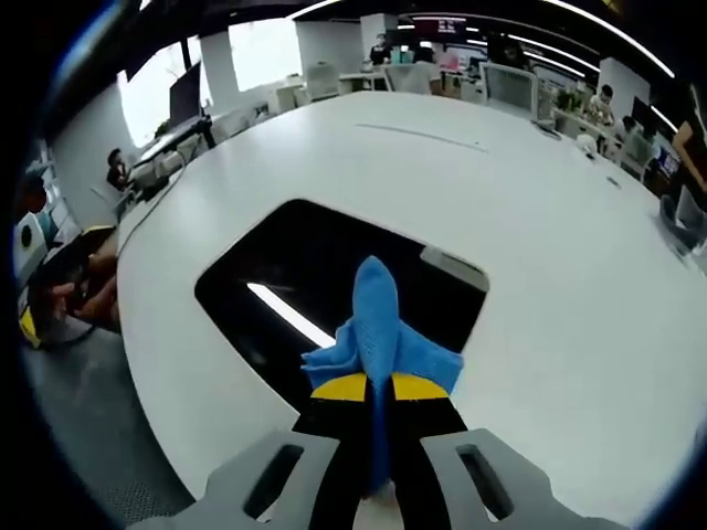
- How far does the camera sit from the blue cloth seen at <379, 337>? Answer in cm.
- 11 cm
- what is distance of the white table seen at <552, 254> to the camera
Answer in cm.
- 18 cm
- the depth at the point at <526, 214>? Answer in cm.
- 22 cm
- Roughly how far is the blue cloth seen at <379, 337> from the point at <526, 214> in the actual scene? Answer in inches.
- 9 in
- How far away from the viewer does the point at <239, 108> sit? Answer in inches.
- 133 in
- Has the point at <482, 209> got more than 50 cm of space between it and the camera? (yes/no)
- No
